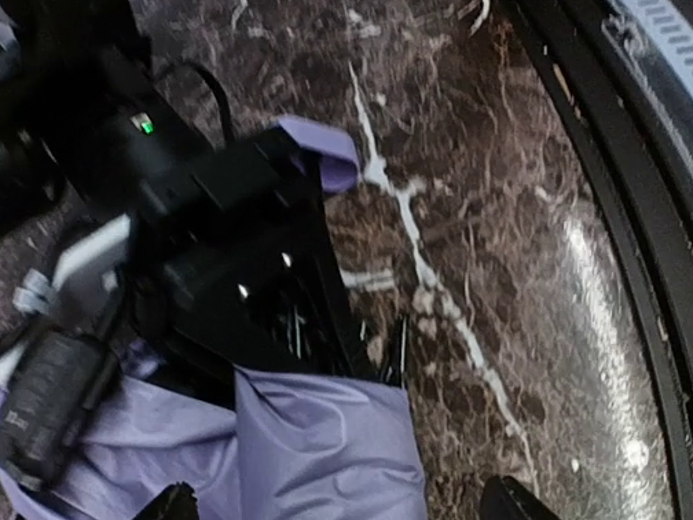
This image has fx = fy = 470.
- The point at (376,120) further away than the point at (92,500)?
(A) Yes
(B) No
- (A)
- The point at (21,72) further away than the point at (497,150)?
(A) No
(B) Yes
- (A)
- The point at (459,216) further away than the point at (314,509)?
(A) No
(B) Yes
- (B)
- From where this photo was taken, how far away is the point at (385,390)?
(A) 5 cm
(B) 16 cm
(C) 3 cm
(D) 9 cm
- (B)
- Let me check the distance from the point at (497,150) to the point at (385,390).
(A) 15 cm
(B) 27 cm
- (A)
